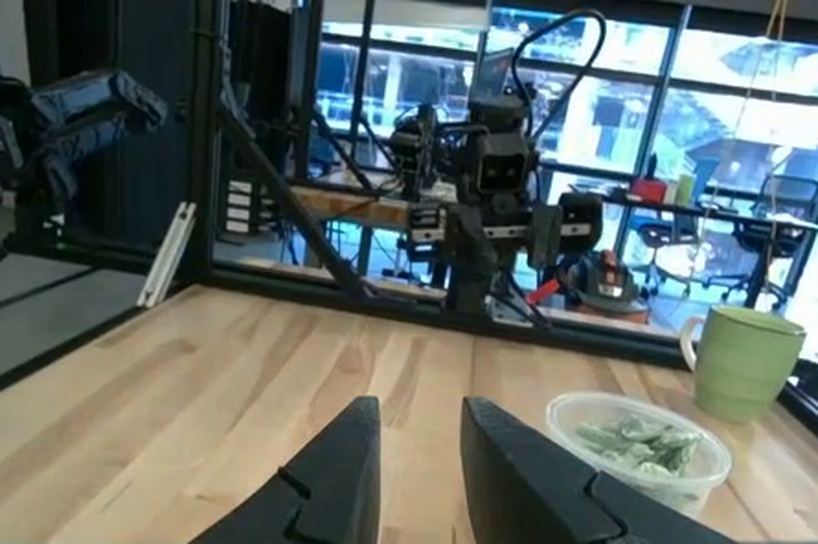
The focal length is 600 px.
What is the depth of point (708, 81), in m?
4.181
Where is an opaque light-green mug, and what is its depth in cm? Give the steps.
Location: (741, 364)
Endpoints: (681, 344), (785, 379)
Size in pixels = sqrt((785 - 681)^2 + (379 - 344)^2) = 110 px
Physical size: about 11.4 cm
Depth = focal length * physical size / size in pixels = 600 * 11.4 / 110 = 62.2 cm
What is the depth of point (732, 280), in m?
4.235
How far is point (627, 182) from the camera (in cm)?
436.1
